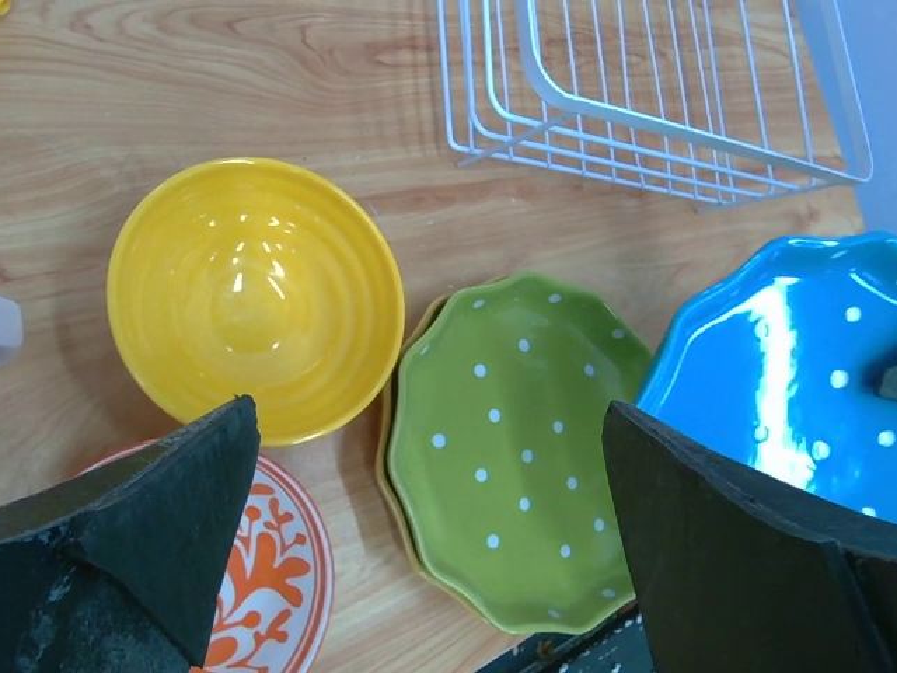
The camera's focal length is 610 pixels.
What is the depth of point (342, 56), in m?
0.355
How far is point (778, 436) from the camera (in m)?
0.254
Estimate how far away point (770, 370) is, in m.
0.254
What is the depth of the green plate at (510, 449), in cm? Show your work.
Actual size ≈ 18.8 cm
Opposite edges: (497, 627), (524, 273)
Size in the image = √((524 − 497)² + (627 − 273)²) = 355 px
Depth = focal length × actual size ÷ size in the image = 610 × 18.8 ÷ 355 = 32.3 cm
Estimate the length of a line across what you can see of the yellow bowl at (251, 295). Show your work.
Actual size ≈ 12.5 cm
Opposite edges: (111, 257), (402, 341)
Size in the image = √((402 − 111)² + (341 − 257)²) = 303 px
